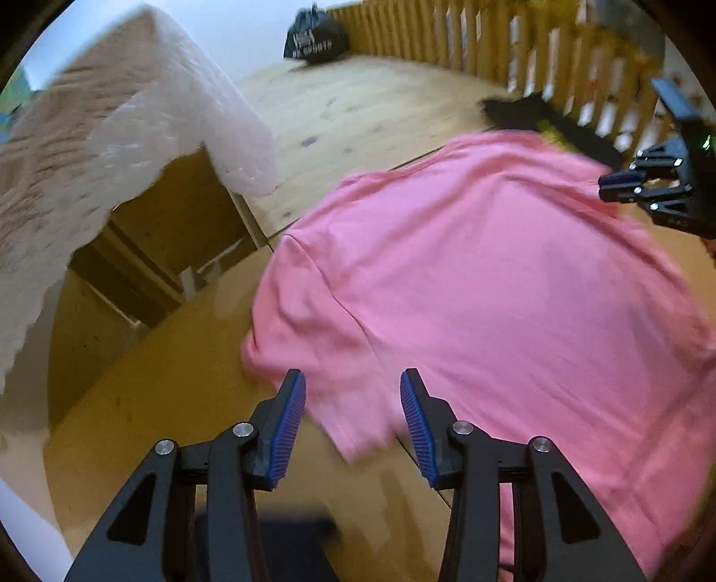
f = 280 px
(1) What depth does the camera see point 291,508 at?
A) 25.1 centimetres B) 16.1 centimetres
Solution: B
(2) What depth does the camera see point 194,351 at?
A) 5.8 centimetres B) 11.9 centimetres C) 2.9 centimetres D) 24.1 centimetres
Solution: D
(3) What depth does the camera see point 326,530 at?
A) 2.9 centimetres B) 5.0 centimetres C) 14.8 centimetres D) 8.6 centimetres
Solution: C
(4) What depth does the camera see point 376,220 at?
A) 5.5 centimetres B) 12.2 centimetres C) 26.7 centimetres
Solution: C
